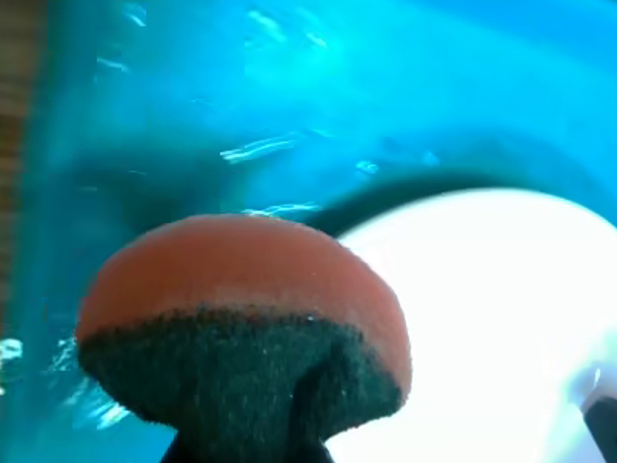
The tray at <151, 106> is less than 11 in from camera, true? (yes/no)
yes

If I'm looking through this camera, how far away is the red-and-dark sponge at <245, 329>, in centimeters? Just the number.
6.8

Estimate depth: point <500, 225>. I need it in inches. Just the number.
7.3

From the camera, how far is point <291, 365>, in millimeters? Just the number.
71

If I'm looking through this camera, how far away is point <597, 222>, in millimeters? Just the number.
195

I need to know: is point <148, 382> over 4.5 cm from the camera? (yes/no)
yes

